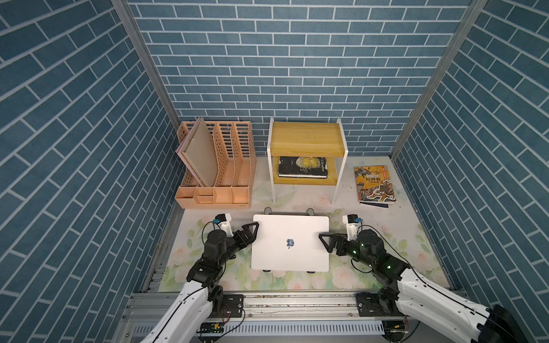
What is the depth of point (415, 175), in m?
1.08
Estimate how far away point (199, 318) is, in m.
0.59
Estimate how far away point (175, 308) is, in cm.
50.9
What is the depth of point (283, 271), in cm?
82.8
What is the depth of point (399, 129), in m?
1.12
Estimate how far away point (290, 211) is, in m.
1.01
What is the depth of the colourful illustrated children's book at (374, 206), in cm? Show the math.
Real size ≈ 13.2 cm
Endpoints: (360, 204), (388, 207)
Apparent size = sqrt((388 - 360)^2 + (207 - 204)^2) = 28 px
Focal length ≈ 210 px
Distance from the camera = focal length * real size / apparent size = 210 * 13.2 / 28 = 99.0 cm
